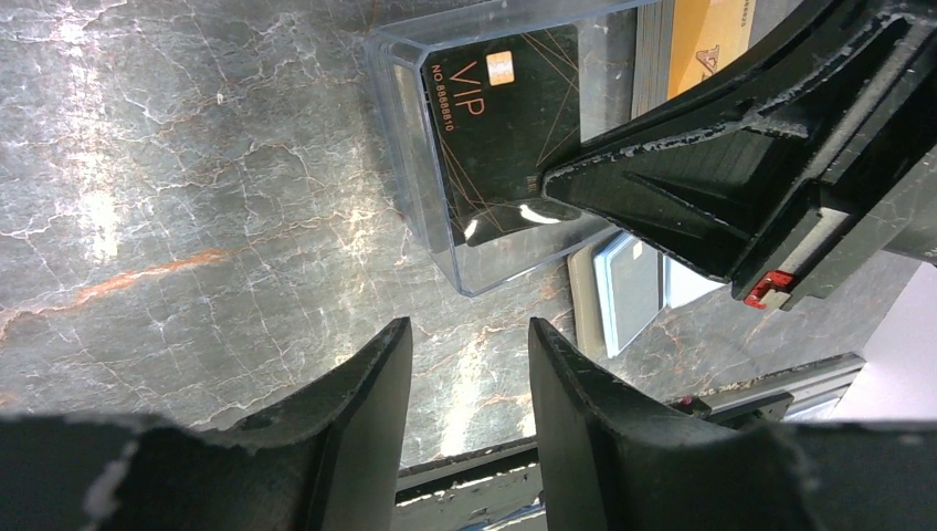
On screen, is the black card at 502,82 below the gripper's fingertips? No.
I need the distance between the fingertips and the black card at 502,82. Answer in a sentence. The gap between the jaw tips and the black card at 502,82 is about 89 millimeters.
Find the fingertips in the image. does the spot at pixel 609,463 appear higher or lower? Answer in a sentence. The spot at pixel 609,463 is lower in the image.
